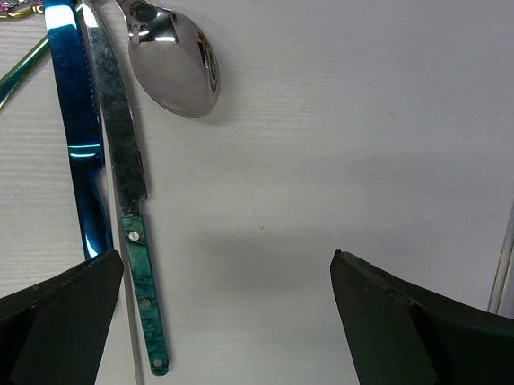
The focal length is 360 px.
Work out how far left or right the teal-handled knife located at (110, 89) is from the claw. Compared with the fingertips, the teal-handled knife located at (110, 89) sits off to the side by 6 cm to the left.
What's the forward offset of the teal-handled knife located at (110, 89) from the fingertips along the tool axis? The approach-axis offset between the TCP and the teal-handled knife located at (110, 89) is 9 cm.
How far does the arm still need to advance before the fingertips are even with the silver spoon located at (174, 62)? To be level with the silver spoon located at (174, 62), the gripper must still advance 8 cm.
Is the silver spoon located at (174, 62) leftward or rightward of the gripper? Relative to my fingers, the silver spoon located at (174, 62) is on my left.
